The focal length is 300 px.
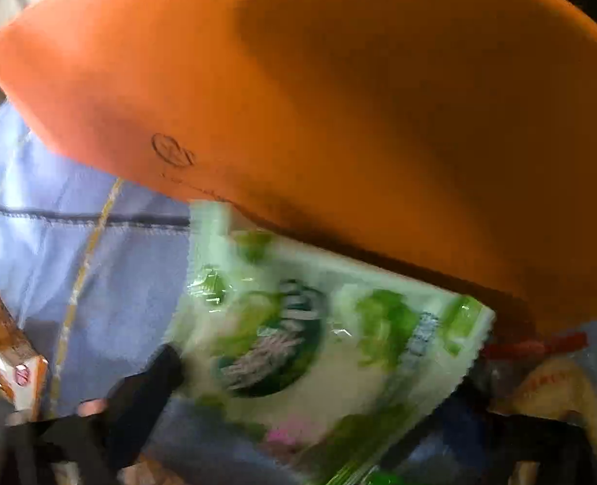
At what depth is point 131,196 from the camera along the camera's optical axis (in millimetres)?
175

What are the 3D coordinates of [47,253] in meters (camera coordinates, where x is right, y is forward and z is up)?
(-0.180, 0.158, -0.006)

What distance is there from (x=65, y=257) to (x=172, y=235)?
8.6cm

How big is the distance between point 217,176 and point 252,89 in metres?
0.053

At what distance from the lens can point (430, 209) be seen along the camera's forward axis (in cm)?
8.3

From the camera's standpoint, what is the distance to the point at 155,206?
0.561 ft

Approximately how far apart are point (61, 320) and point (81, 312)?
0.019 m

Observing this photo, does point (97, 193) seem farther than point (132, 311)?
Yes

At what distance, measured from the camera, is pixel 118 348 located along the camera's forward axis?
135 millimetres

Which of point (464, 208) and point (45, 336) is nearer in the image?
point (464, 208)

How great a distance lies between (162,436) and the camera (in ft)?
0.384

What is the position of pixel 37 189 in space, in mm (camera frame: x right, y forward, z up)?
(-226, 181, 50)

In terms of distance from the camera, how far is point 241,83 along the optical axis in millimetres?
72

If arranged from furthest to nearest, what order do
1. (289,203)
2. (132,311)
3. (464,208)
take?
(132,311)
(289,203)
(464,208)

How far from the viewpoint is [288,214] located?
0.396 feet

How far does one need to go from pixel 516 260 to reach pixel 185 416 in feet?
0.518

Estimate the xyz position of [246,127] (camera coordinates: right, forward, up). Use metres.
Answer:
(-0.016, 0.087, 0.036)

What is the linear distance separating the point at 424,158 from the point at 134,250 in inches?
6.33

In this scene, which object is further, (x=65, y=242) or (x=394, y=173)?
(x=65, y=242)

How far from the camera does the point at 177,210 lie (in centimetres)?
17.0

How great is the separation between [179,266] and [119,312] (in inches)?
1.79

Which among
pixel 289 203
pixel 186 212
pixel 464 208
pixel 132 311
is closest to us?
pixel 464 208

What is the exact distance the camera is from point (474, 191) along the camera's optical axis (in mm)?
69
